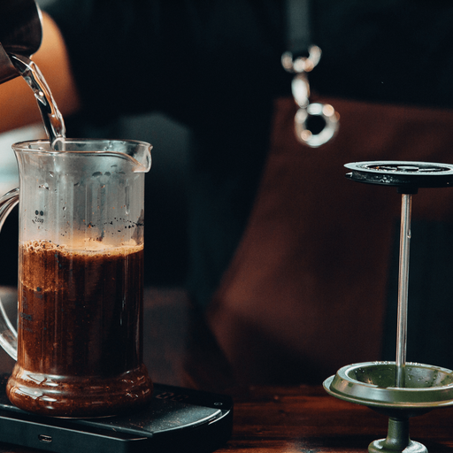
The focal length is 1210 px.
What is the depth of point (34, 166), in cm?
79.8
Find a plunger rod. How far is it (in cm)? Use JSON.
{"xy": [403, 289], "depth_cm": 74.9}
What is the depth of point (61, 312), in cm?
79.0
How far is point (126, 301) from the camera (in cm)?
80.1
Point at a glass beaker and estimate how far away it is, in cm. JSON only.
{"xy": [72, 277], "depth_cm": 78.6}
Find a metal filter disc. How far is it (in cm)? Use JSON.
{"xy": [408, 174], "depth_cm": 70.7}
